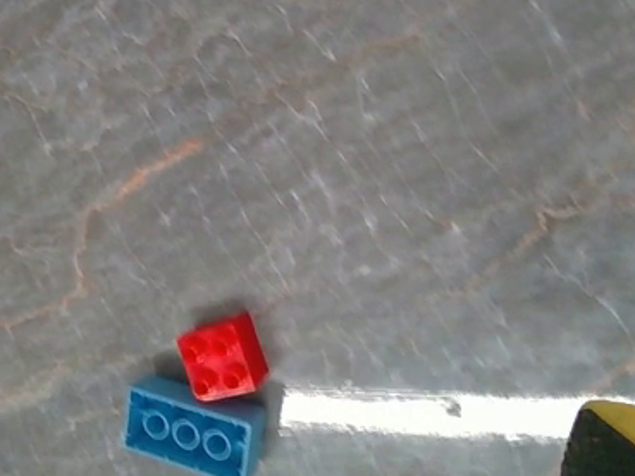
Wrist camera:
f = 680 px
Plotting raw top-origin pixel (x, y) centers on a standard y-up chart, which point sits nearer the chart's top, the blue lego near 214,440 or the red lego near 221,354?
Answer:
The blue lego.
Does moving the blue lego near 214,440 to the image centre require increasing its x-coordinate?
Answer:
Yes.
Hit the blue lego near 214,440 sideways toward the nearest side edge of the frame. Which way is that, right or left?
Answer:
Left.
